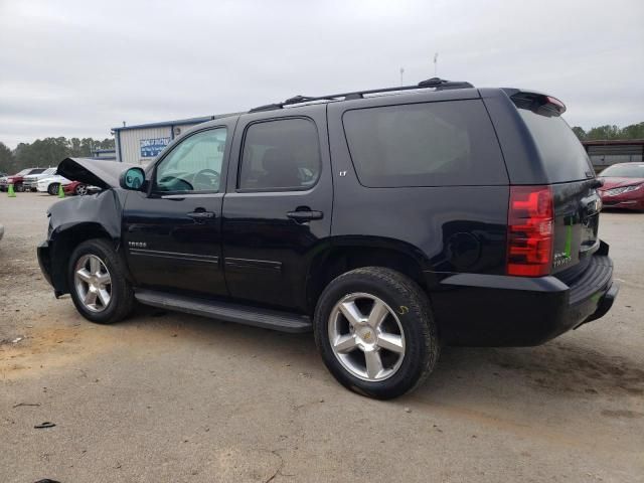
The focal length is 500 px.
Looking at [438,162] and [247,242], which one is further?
[247,242]

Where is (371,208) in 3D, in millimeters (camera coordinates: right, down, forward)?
(299, -197, 2977)

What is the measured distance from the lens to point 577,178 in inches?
119

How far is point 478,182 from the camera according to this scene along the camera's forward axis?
8.77 feet

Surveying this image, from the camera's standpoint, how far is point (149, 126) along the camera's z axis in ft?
96.1

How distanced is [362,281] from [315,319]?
46 centimetres

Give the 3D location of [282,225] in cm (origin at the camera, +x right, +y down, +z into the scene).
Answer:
(-27, -10, 331)

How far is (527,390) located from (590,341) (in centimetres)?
116

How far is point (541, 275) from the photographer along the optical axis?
2574 mm

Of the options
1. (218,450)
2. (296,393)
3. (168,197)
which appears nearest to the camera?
(218,450)

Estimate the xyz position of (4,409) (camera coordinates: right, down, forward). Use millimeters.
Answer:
(-1903, 1004, 2969)

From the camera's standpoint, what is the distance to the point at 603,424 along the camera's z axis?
275 cm

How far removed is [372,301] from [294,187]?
93 centimetres

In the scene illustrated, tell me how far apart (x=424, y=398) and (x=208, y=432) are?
1.31 meters

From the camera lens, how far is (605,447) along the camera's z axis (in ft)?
8.27

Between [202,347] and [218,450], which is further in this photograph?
[202,347]

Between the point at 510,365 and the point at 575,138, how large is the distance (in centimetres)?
166

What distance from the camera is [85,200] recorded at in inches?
180

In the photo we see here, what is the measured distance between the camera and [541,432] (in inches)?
106

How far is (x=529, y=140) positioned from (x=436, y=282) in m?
0.91

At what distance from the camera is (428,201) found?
2.79 metres

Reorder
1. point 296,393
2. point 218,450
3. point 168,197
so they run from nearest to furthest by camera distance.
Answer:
1. point 218,450
2. point 296,393
3. point 168,197
